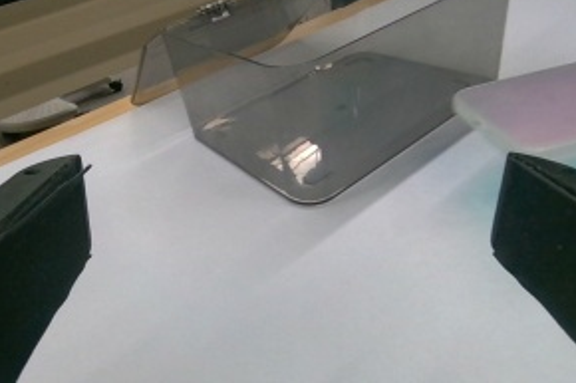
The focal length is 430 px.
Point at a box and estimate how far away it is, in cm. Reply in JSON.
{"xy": [322, 64], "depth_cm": 23.2}
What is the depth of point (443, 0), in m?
0.274
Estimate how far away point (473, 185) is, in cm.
26.6
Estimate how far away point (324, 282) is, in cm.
22.6
